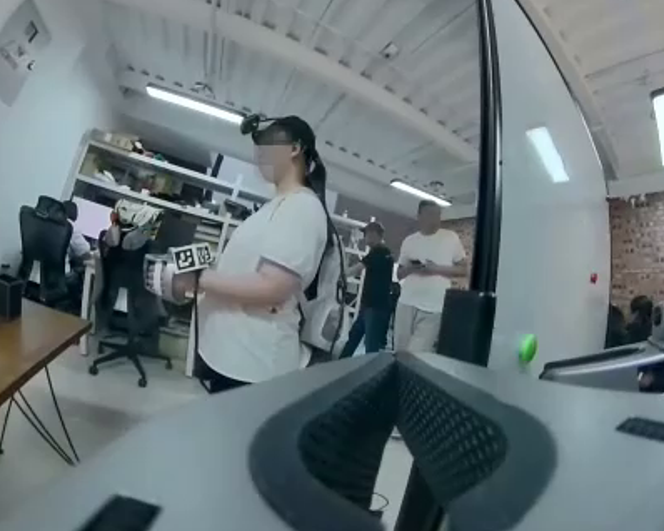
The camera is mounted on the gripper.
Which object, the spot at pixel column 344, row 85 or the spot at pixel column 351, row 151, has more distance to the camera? The spot at pixel column 351, row 151.
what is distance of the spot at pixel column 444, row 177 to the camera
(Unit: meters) Around 4.09 metres.
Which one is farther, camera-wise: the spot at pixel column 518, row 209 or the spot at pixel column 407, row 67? The spot at pixel column 407, row 67.
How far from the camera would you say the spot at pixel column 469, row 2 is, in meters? Around 1.03 metres.
